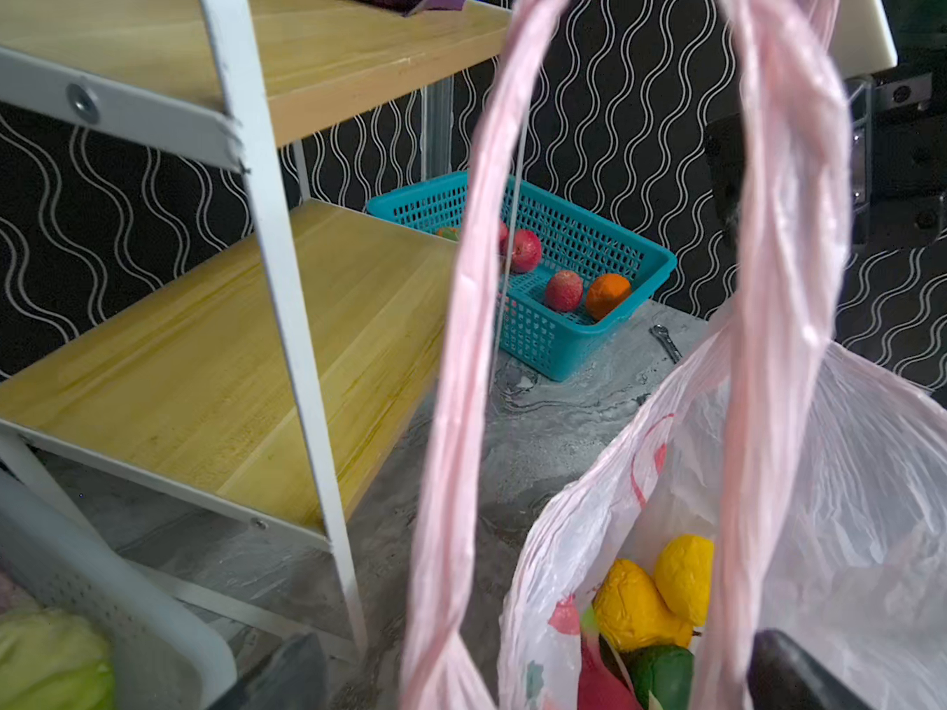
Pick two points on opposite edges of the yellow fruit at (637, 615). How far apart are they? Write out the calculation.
True size ≈ 4.4 cm
Endpoints: (608, 640), (661, 596)
Apparent size = √((661 − 608)² + (640 − 596)²) = 69 px
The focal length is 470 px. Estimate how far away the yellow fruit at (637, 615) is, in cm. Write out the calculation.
Depth = focal length × true size / apparent size = 470 × 4.4 / 69 = 30.0 cm
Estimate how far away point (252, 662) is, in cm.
32.1
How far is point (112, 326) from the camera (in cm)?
28.8
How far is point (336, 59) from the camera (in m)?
0.154
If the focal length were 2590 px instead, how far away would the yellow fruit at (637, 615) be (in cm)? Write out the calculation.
Depth = focal length × true size / apparent size = 2590 × 4.4 / 69 = 165.2 cm
